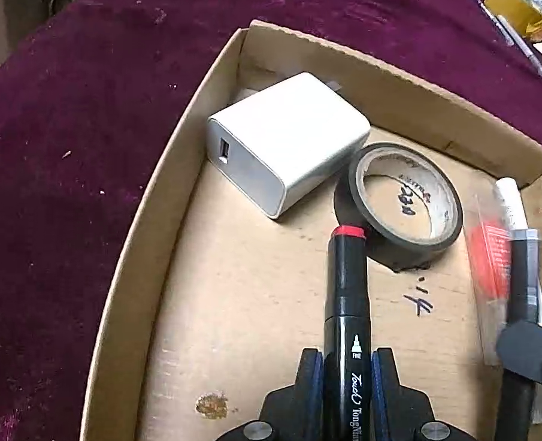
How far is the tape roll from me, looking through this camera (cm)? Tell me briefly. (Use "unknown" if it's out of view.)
It's roughly 16.9 cm from the lens.
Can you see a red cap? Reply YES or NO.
YES
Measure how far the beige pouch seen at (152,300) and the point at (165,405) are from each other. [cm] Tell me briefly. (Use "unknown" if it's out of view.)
unknown
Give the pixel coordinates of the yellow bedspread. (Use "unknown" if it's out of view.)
unknown
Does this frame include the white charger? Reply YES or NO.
YES
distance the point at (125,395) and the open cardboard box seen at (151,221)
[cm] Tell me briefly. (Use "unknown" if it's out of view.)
It's about 5.3 cm.
